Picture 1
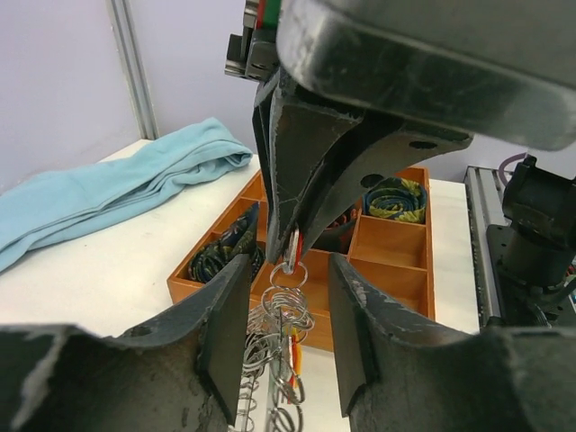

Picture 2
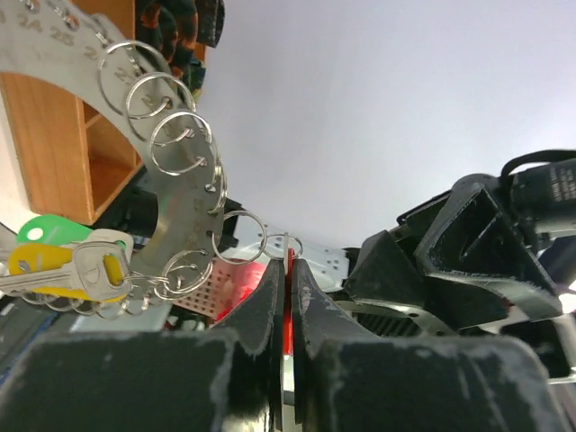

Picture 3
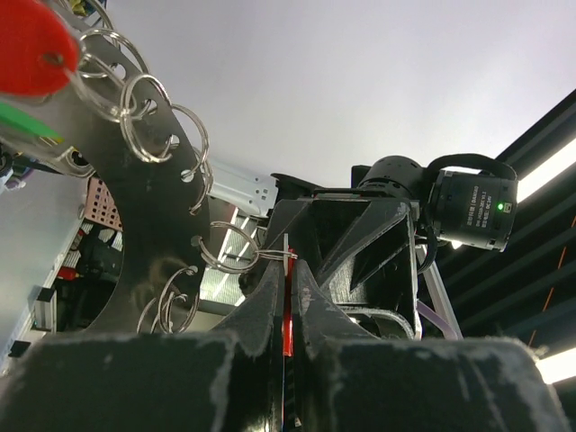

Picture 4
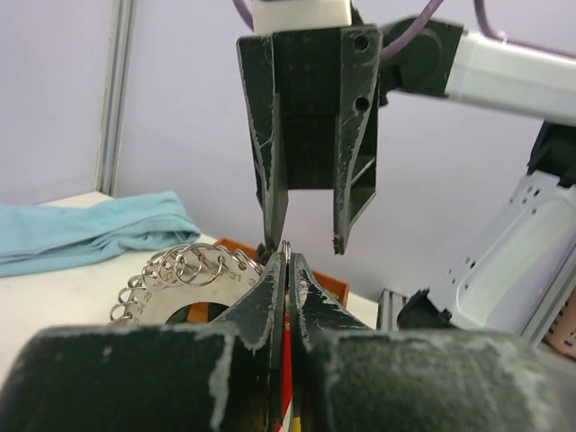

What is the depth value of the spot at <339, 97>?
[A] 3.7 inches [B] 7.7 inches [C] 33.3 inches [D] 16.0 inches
B
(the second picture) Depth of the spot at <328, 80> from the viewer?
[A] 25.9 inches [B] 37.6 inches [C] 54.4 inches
A
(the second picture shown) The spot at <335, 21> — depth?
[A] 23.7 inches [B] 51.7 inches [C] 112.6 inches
A
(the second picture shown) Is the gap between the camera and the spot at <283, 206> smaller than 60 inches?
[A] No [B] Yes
B
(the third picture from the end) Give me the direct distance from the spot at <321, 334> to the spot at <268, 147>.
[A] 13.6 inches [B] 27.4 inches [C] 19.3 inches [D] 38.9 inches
B
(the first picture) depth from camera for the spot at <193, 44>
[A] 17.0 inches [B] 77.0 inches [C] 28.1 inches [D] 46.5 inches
C
